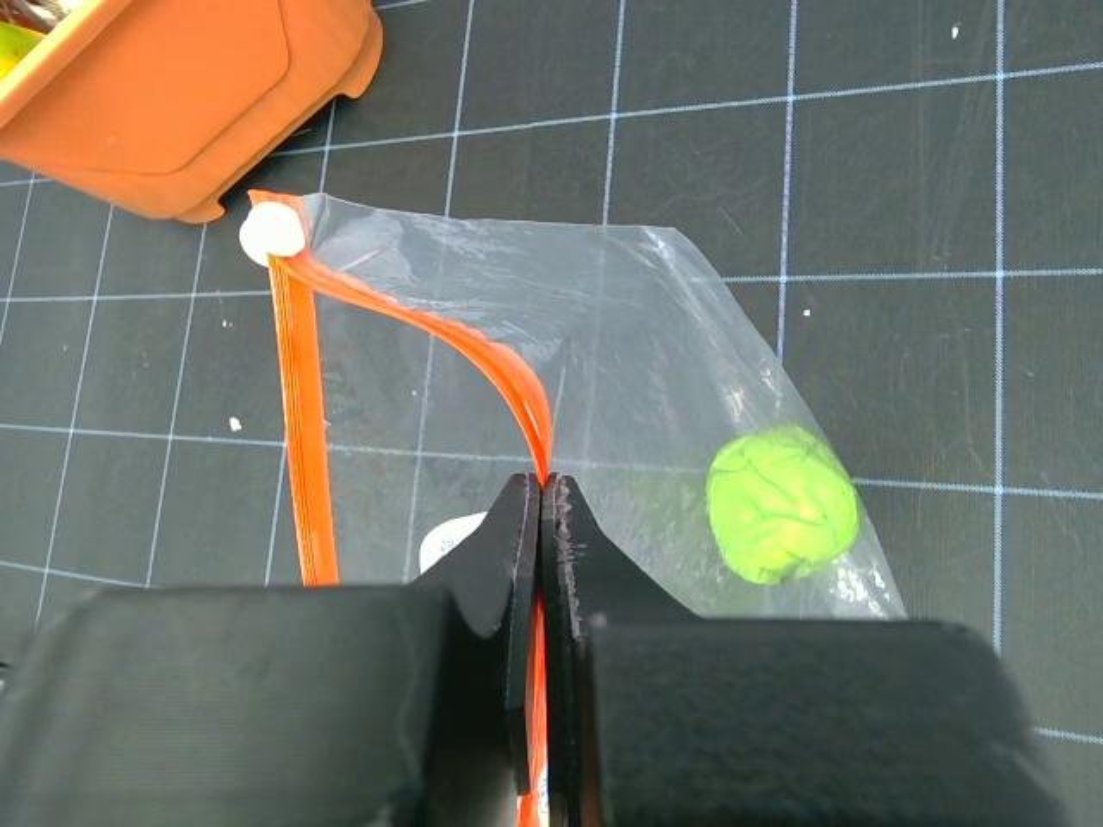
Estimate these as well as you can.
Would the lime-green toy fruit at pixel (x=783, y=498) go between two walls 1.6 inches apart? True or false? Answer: False
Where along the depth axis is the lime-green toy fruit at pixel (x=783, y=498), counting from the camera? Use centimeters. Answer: 28.9 centimeters
